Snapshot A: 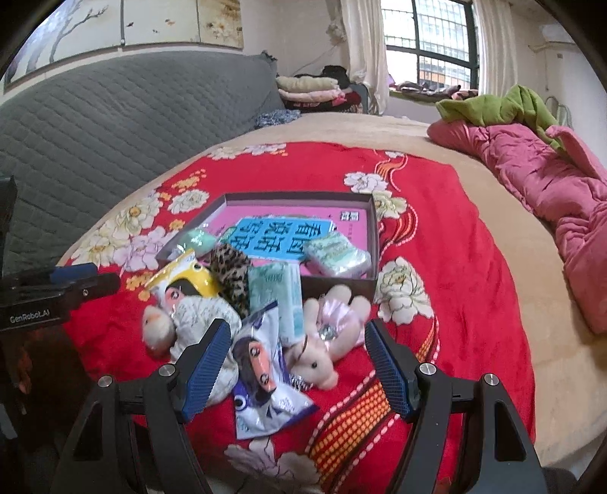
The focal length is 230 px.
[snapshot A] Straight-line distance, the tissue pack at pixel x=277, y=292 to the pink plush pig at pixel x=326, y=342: 6.3 cm.
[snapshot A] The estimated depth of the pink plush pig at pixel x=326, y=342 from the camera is 20.1 cm.
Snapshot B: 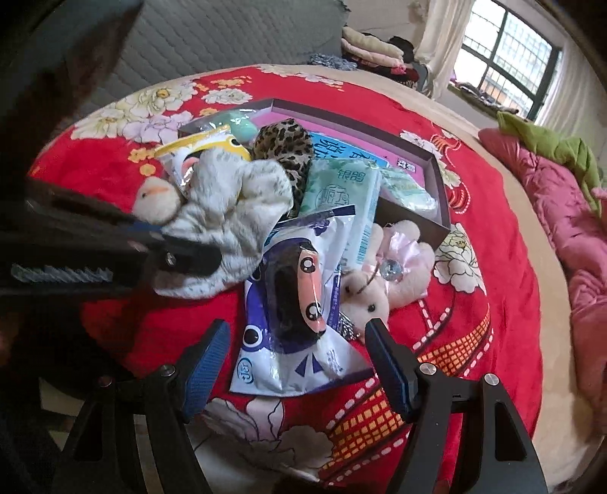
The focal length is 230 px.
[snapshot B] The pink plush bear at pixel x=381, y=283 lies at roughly 14.9 cm from the camera.
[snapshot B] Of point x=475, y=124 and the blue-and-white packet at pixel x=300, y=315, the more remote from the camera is point x=475, y=124.
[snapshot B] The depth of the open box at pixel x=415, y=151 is 31.8 cm.
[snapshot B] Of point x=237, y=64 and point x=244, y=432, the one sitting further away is point x=237, y=64.
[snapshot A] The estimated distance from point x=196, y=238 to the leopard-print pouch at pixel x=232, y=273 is 12.2 cm.
